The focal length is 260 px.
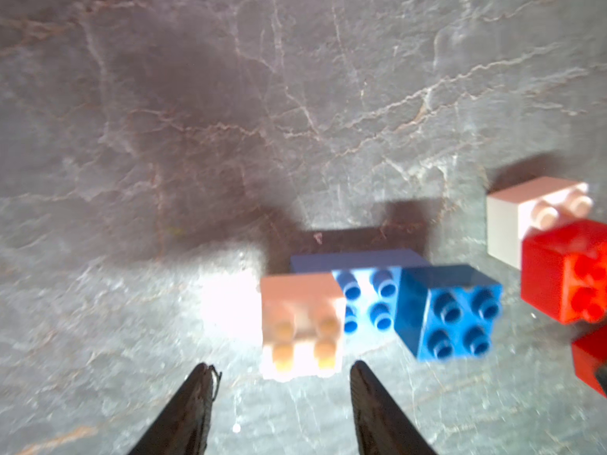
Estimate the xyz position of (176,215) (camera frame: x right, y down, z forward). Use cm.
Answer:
(-5.8, -0.5, 11.5)

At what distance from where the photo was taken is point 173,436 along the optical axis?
2.45 inches

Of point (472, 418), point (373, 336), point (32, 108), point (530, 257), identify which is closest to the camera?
point (32, 108)

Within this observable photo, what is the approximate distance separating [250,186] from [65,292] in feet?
0.33

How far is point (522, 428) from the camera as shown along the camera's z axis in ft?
0.68

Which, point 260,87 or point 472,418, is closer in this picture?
point 260,87

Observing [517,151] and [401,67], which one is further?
[517,151]

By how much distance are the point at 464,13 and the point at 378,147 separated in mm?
59

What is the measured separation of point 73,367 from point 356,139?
177 mm

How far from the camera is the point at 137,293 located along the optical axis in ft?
0.40

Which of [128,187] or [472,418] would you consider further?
[472,418]

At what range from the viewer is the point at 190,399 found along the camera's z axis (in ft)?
0.24

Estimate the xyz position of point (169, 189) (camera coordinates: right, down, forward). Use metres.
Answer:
(-0.059, -0.016, 0.111)

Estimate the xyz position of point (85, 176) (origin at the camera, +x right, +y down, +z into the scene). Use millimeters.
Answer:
(-92, -20, 103)

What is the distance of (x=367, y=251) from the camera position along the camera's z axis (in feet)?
0.46

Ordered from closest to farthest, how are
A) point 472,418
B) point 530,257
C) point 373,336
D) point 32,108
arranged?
point 32,108, point 530,257, point 373,336, point 472,418

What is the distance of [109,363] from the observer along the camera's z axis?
0.13 m

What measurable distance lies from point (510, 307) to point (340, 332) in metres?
0.13

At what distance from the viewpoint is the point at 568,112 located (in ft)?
0.45

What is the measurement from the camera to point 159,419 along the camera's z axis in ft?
0.22

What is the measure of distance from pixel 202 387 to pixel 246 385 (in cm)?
7.6

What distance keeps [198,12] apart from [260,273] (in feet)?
0.34

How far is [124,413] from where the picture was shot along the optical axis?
0.458 ft
